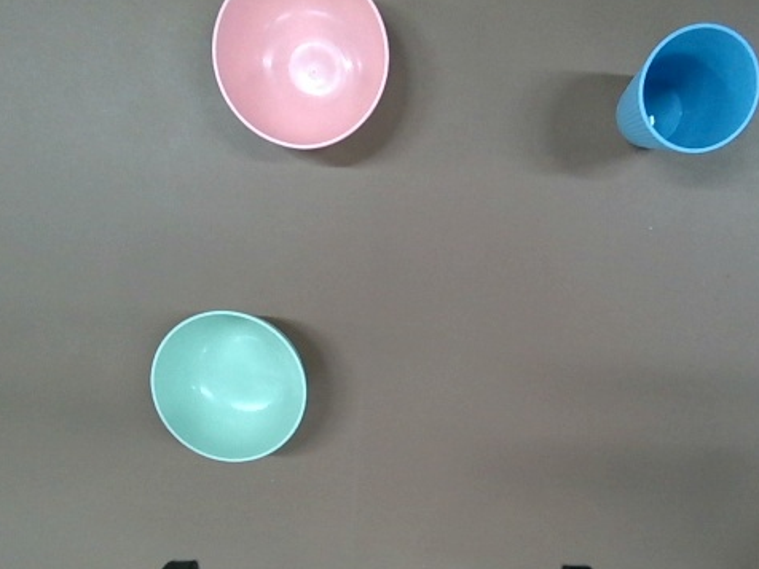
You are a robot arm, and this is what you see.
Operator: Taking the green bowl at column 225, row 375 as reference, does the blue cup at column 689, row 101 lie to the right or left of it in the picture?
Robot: right
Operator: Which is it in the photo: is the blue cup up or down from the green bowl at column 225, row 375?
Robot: up
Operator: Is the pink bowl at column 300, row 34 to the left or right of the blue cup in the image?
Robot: left
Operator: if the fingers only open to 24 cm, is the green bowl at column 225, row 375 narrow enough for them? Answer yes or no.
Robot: yes
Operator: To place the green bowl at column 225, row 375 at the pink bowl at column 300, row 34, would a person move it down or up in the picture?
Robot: up
